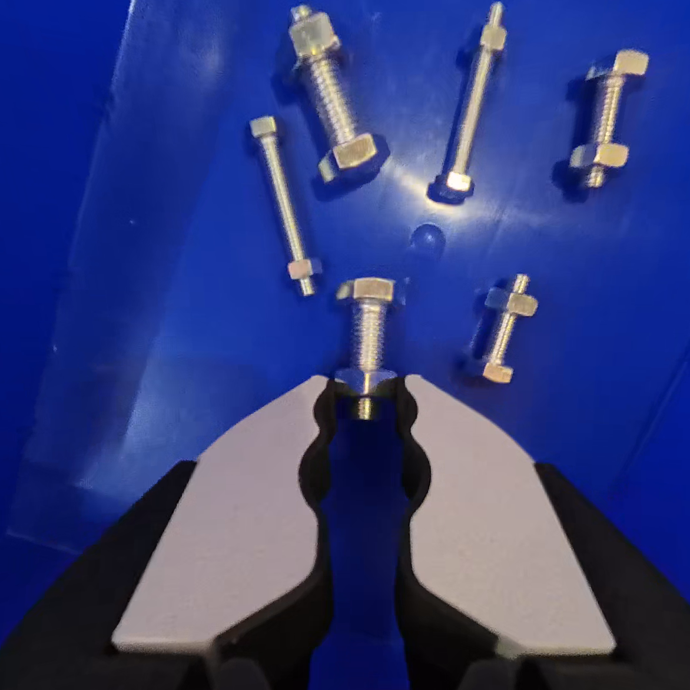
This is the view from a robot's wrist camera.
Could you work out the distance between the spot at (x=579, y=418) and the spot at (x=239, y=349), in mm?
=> 110 millimetres.
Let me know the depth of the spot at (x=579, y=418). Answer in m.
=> 0.148 metres.
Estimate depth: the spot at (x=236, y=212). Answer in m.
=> 0.142 metres.
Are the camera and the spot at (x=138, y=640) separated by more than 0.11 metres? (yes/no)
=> No.
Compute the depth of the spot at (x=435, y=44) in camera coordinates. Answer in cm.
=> 13.8 centimetres.
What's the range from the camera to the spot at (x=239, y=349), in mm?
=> 145 millimetres.
